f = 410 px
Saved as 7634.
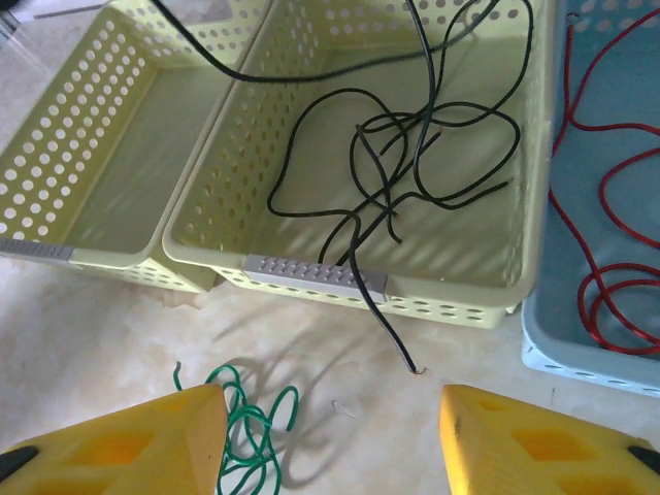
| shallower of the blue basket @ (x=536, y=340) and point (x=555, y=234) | the blue basket @ (x=536, y=340) |
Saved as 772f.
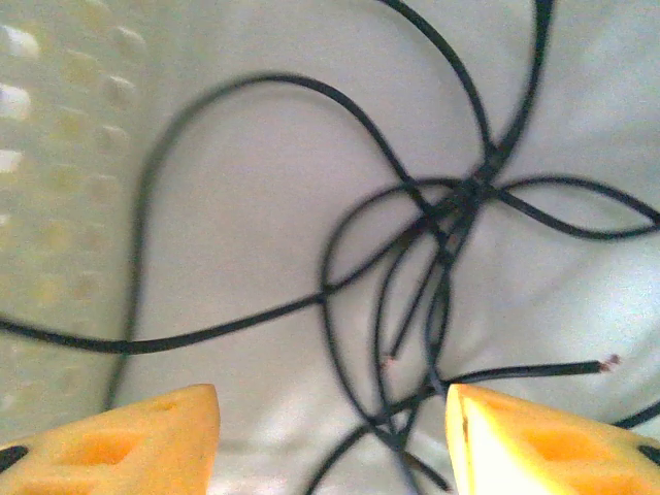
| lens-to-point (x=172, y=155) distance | 0.140 m |
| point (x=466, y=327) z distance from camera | 0.132 m |
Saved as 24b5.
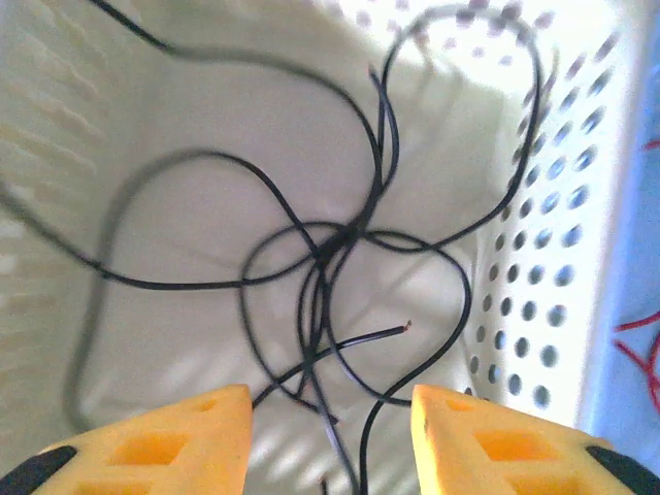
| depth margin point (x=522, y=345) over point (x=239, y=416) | 0.085 m |
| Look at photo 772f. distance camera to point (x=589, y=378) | 0.129 m |
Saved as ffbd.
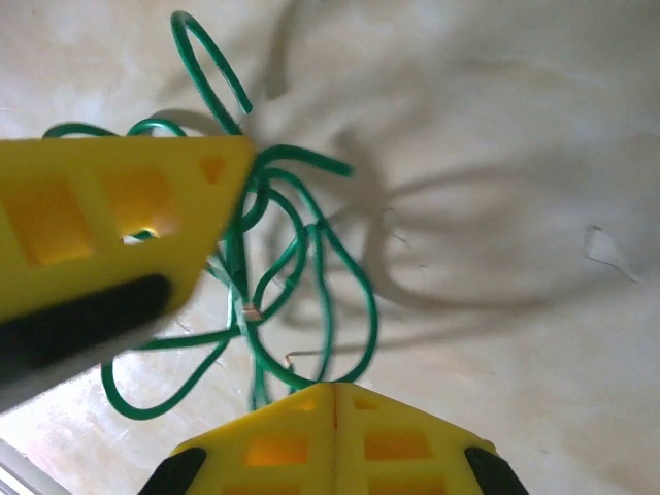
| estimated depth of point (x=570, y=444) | 0.111 m |
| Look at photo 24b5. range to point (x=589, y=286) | 0.138 m |
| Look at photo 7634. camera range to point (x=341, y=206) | 0.321 m |
